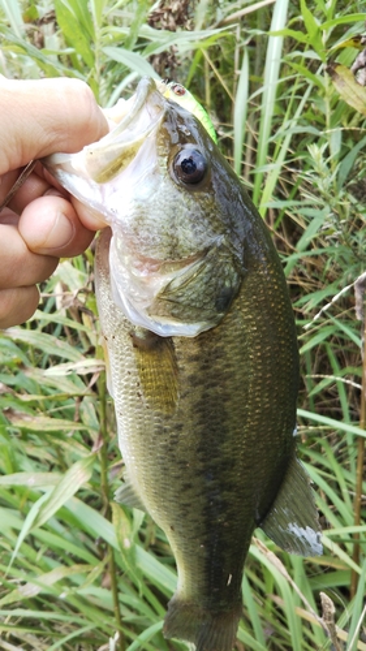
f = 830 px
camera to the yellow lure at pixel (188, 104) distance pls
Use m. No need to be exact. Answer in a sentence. The estimated depth of the yellow lure at pixel (188, 104) from the camera is 0.31 meters.
